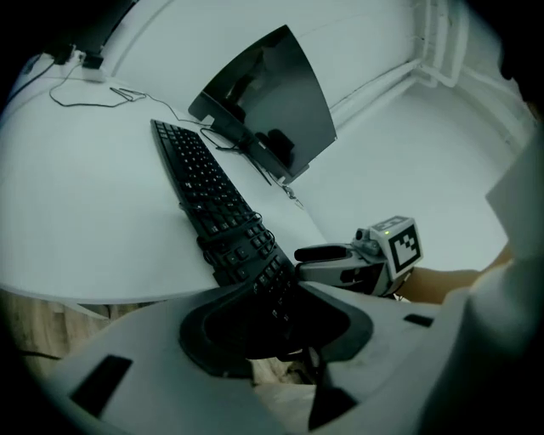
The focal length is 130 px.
From the camera's viewpoint, the farther of the black keyboard at (212,200) and the point at (361,200) is the point at (361,200).
From the camera's viewpoint, the farther of the point at (378,149) and the point at (239,221) is the point at (378,149).
From the camera's viewpoint, the farther of the point at (308,166) and the point at (191,121) is the point at (308,166).
From the lens, the point at (320,208) is about 41.0 inches away.
Measured point to point, the point at (191,121) and the black keyboard at (212,200) are 17.3 inches apart.
